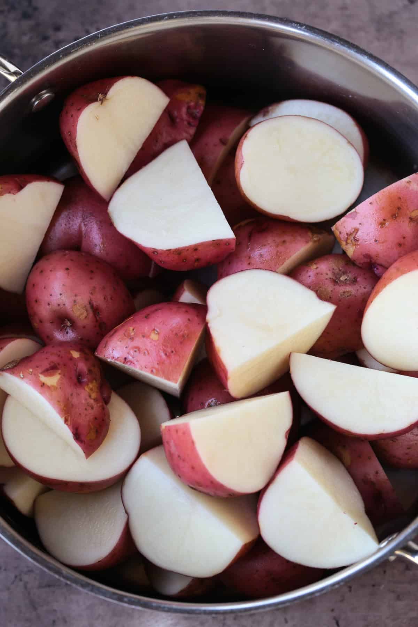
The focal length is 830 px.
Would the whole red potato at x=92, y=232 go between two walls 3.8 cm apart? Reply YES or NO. NO
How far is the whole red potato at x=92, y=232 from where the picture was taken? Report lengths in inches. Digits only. 16.4
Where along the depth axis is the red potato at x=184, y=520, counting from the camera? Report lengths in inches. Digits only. 14.8
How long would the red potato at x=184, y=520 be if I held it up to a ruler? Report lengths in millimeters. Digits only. 63
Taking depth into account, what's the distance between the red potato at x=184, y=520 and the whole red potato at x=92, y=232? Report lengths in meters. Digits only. 0.148
